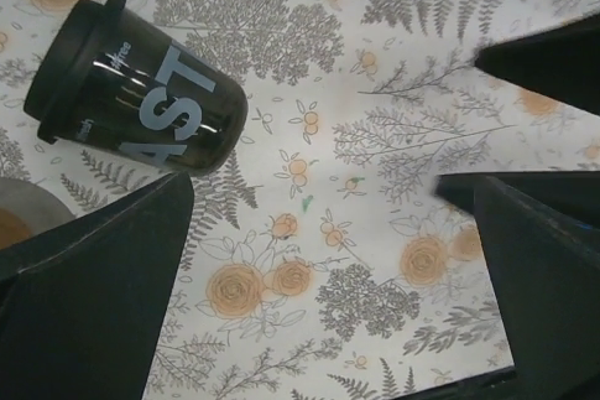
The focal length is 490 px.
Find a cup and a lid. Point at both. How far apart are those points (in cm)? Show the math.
Cup: pixel (118, 88), depth ≈ 24.3 cm
Lid: pixel (61, 76), depth ≈ 23.3 cm
Offset in the image plane ≈ 2.4 cm
Depth offset = 24.3 − 23.3 = 1.0 cm
Distance = √(offset in the image plane² + depth offset²) = √(2.4² + 1.0²) = 2.6 cm
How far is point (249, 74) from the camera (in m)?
0.339
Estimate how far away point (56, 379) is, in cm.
8.0
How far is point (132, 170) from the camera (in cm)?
32.4
